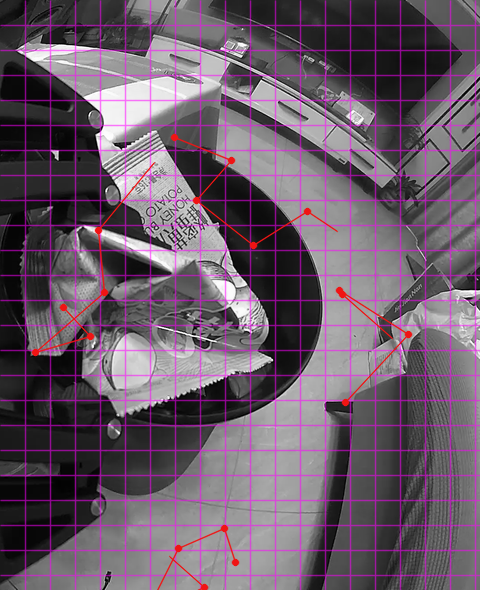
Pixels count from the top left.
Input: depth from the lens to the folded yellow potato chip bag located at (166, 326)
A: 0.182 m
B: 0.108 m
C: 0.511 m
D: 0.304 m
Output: B
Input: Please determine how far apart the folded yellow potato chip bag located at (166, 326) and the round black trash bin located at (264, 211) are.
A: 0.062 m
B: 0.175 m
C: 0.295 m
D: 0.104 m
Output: B
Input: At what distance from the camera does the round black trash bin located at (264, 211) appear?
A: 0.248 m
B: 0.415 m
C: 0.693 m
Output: A
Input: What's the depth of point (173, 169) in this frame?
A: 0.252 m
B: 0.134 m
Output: B
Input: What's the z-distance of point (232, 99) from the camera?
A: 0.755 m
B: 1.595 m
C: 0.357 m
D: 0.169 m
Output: B
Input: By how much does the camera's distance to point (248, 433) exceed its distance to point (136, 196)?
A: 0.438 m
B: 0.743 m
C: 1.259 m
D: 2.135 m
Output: A
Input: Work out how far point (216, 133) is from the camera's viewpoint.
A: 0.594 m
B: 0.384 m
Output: A
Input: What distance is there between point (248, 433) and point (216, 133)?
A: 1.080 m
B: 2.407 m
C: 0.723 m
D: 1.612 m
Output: C
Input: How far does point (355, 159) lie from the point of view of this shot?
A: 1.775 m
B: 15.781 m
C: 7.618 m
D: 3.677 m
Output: A
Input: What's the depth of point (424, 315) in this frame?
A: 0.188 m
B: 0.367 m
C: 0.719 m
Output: C
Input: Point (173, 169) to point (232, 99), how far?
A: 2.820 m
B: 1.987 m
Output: B
